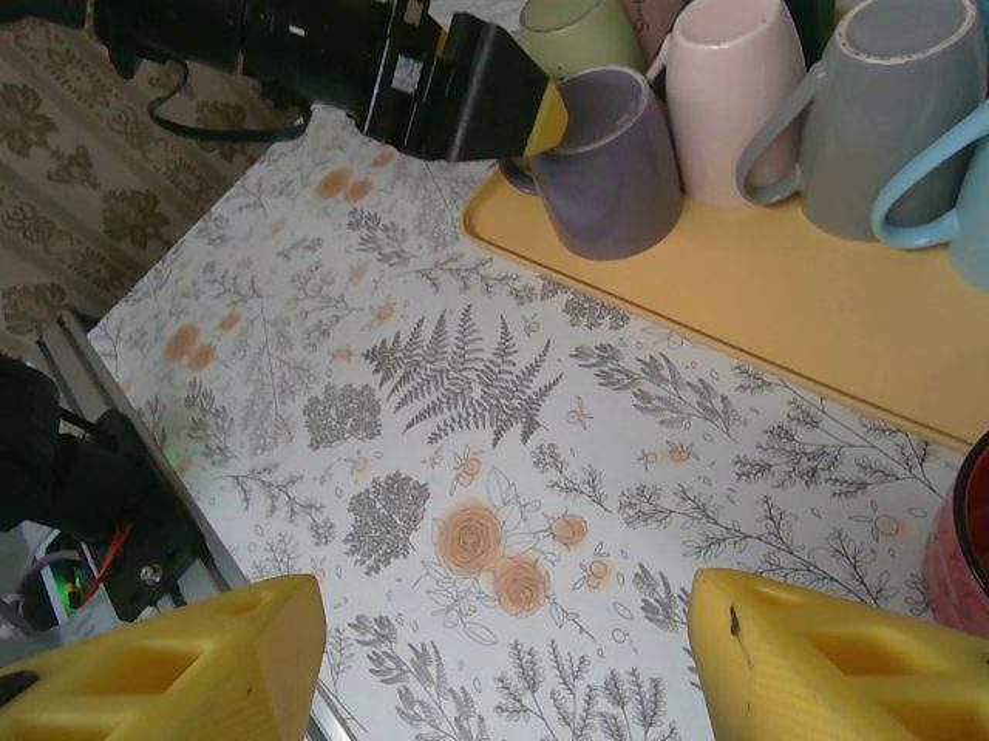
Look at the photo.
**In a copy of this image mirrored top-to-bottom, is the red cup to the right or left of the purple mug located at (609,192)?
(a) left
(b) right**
b

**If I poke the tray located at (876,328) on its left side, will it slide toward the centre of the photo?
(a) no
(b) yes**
a

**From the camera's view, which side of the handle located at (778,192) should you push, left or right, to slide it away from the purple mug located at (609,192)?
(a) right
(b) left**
b

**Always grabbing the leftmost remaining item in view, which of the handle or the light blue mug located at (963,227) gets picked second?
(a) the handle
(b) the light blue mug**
b

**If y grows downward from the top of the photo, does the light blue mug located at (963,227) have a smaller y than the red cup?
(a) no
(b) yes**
b

